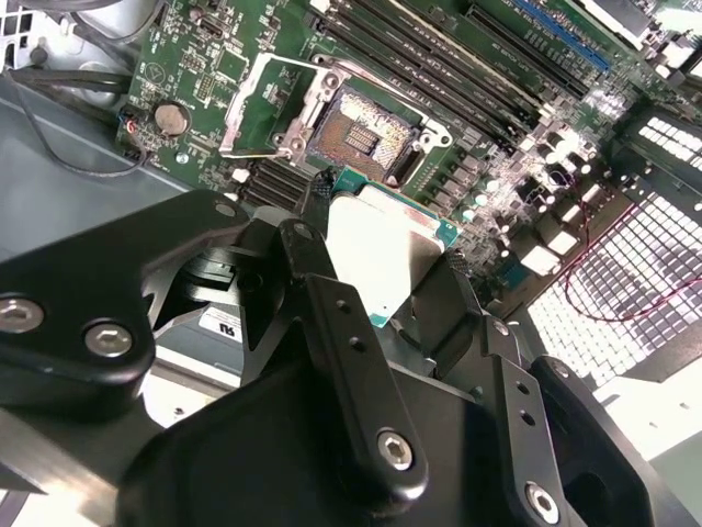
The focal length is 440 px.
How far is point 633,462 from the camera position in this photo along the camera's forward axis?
0.09 meters

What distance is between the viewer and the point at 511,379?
0.10m

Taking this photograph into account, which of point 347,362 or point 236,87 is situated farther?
point 236,87

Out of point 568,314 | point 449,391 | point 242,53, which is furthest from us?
point 568,314

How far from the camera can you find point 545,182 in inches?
11.80

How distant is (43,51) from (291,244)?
0.908 ft

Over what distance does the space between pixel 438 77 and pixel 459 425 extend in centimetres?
23.0

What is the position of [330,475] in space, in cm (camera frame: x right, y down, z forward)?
(-0.3, 3.2, 6.4)

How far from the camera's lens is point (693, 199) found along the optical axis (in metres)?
0.23

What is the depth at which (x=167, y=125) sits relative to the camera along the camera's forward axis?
0.915ft

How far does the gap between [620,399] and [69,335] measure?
0.818 ft

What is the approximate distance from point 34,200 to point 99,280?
0.20m

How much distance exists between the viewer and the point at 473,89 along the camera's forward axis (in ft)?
0.87

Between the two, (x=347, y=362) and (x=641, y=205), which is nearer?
(x=347, y=362)

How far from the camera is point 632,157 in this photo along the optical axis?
0.28m

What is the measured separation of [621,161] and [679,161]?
0.145ft

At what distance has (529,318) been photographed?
12.27 inches

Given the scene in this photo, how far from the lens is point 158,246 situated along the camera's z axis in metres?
0.08

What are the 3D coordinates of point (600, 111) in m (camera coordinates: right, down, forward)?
(0.160, -0.095, 0.274)

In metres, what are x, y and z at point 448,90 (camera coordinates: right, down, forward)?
(0.061, -0.105, 0.267)

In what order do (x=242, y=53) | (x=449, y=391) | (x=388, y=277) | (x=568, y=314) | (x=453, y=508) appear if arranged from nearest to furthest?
(x=453, y=508) → (x=449, y=391) → (x=388, y=277) → (x=242, y=53) → (x=568, y=314)

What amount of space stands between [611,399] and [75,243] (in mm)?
250

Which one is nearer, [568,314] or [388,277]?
[388,277]
